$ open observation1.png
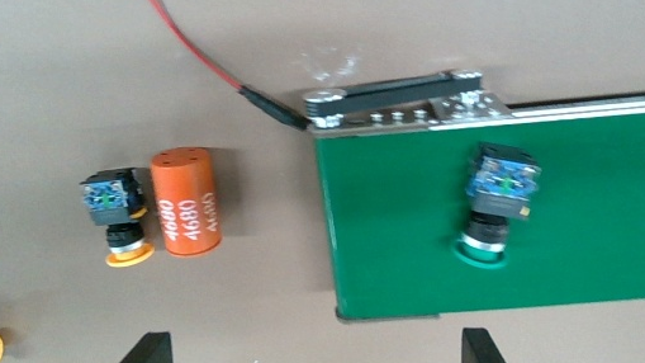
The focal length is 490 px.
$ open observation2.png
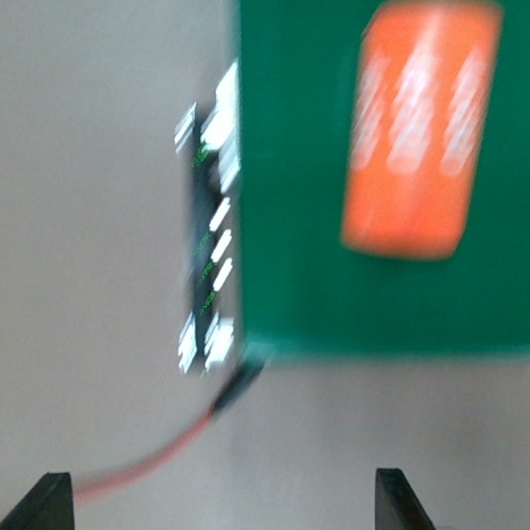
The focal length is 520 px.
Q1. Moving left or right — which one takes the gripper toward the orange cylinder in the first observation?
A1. left

